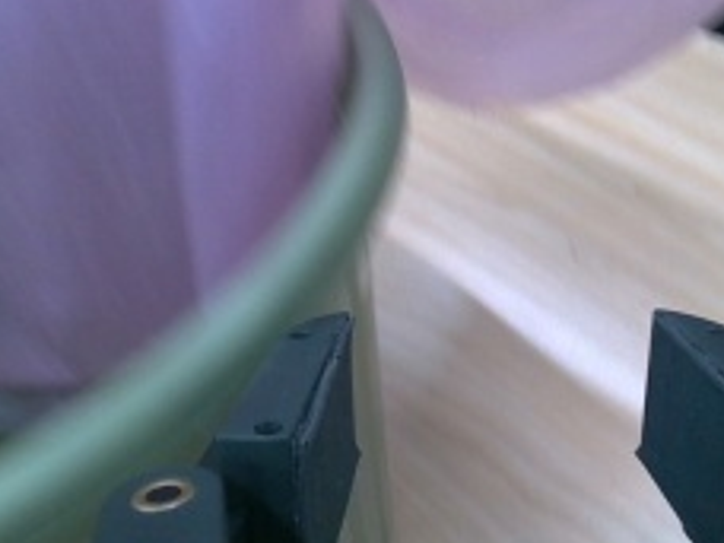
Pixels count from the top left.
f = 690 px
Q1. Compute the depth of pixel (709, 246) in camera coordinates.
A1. 35.8 centimetres

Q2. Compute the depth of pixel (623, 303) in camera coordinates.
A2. 33.9 centimetres

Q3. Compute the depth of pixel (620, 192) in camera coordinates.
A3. 39.8 centimetres

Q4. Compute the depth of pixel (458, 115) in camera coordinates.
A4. 47.5 centimetres

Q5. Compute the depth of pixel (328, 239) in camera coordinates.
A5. 13.1 centimetres

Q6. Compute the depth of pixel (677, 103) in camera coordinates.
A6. 45.2 centimetres

